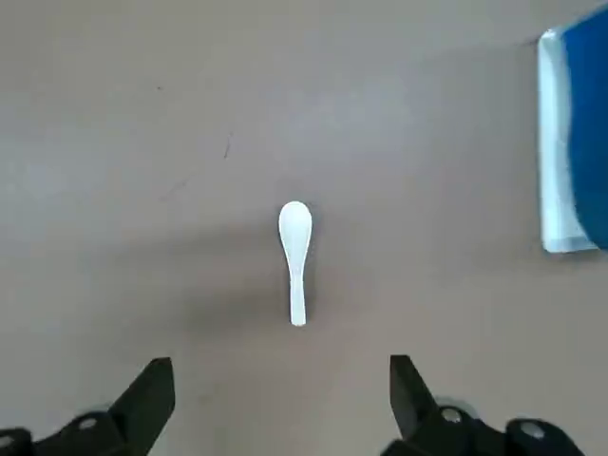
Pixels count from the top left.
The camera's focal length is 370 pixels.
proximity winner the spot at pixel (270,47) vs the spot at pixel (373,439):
The spot at pixel (270,47).
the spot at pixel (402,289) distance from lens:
41.7 cm.
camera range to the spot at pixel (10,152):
40.1 cm.
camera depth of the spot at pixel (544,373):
42.5 cm.
